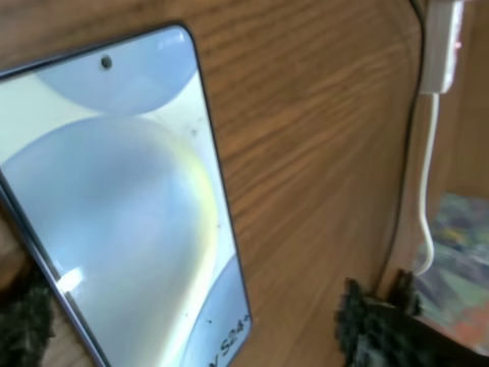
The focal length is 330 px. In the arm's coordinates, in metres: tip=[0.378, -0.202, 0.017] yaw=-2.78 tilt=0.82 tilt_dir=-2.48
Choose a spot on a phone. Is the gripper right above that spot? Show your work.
Phone: at (86, 125)
Spot straight below the gripper: (132, 265)
Error right in the image ≈ -0.014 m
Error up in the image ≈ 0.049 m
Image right, in the arm's axes = (cos(yaw), sin(yaw)) = (cos(-2.78), sin(-2.78)) = (-0.935, -0.354)
Image up, in the arm's axes = (-sin(yaw), cos(yaw)) = (0.354, -0.935)
Move = error right * image right + error up * image up = -0.014 * (-0.935, -0.354) + 0.049 * (0.354, -0.935) = (0.030, -0.041) m
Goal = tip + move = (0.378, -0.202) + (0.030, -0.041) = (0.408, -0.243) m
Distance to move = sqrt(0.030^2 + (-0.041)^2) = 0.051 m
Lined up (within 0.02 m)? 0.051 >= 0.02, so no
